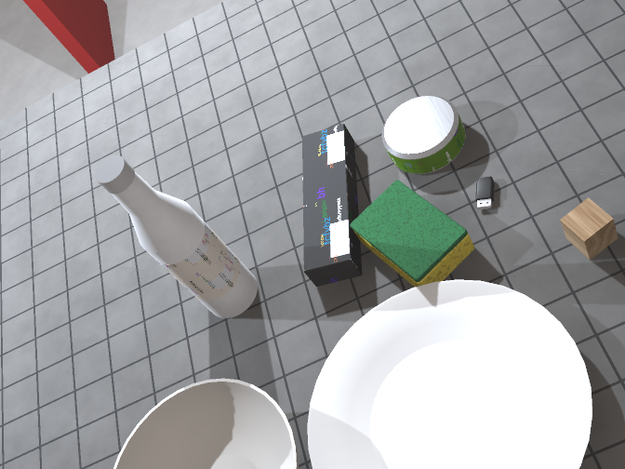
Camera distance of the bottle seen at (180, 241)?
Approx. 81.7 centimeters
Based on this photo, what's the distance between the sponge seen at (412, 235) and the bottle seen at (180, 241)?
Approx. 22.2 centimeters
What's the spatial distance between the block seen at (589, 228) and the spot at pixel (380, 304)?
Approx. 20.4 centimeters
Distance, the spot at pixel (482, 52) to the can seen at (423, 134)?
Approx. 14.9 centimeters
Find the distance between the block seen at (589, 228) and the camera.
Approx. 76.8 centimeters
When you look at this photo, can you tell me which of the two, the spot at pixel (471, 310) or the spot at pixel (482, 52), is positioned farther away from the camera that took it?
The spot at pixel (482, 52)
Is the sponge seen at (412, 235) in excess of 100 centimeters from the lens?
No
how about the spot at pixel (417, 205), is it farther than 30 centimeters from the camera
Yes
